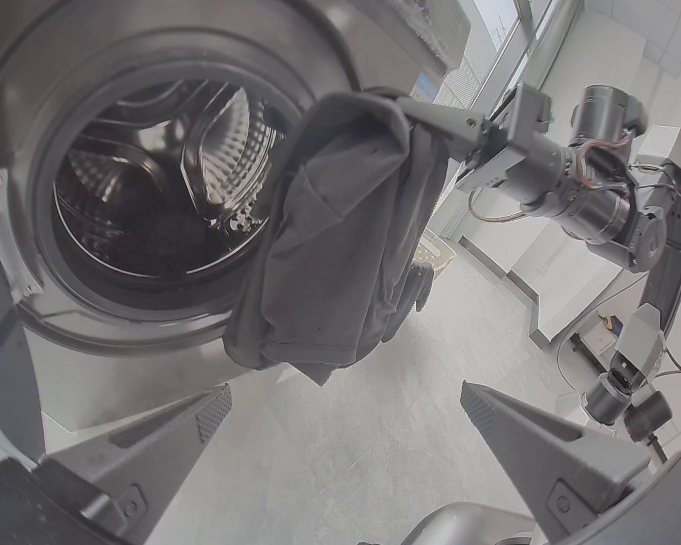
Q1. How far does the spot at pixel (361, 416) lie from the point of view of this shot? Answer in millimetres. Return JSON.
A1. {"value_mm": 631}

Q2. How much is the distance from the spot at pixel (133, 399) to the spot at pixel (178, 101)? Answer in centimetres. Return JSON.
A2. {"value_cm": 54.2}

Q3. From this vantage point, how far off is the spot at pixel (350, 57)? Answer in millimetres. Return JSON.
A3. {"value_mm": 193}

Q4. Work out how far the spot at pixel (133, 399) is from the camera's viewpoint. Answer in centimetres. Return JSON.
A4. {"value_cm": 33.8}

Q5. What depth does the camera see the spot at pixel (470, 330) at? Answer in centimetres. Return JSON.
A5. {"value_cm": 121.5}

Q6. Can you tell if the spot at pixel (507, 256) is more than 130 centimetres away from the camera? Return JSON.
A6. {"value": true}

